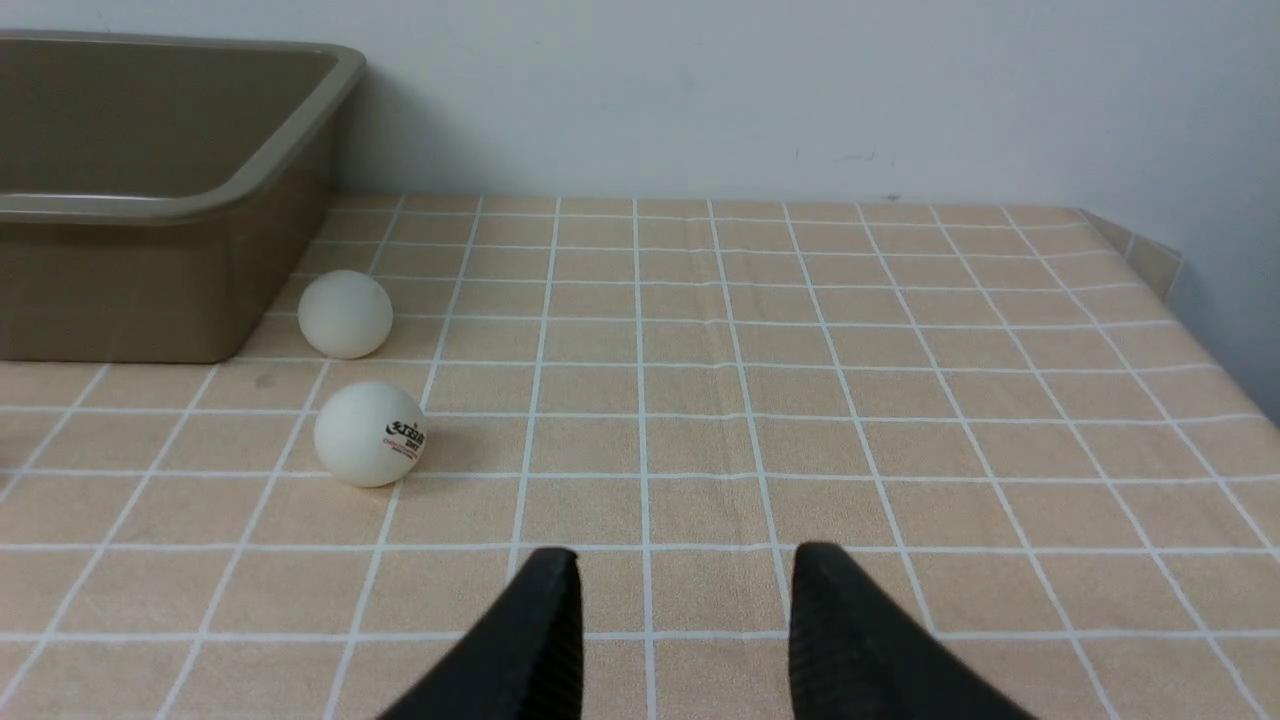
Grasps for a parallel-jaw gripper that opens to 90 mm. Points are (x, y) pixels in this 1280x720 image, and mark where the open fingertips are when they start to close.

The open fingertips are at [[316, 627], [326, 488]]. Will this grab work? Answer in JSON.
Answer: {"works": false, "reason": "finger_hits_object"}

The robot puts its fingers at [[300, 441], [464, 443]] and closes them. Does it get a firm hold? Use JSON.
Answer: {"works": true}

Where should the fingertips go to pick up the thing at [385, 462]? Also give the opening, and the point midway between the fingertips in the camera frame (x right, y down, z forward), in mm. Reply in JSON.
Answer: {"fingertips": [[293, 464], [456, 450]], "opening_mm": 61, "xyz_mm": [-110, 32, 353]}

